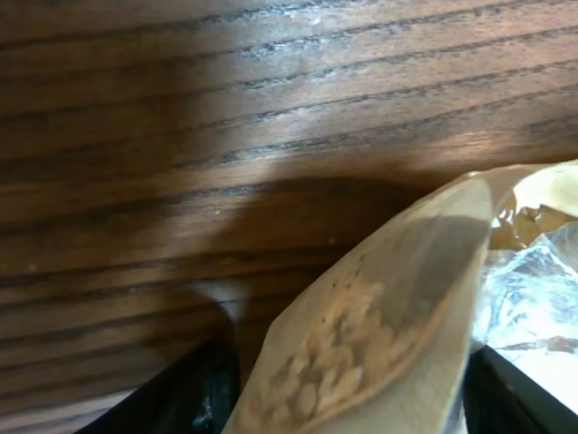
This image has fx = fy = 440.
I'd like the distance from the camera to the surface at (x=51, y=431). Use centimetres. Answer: About 10cm.
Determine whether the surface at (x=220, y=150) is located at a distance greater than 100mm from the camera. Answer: No.
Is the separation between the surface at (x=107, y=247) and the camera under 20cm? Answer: Yes.
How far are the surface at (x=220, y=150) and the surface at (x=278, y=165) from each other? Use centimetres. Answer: About 1cm.
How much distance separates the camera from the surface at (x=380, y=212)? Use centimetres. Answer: About 10cm.
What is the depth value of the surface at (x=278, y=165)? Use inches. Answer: About 3in.
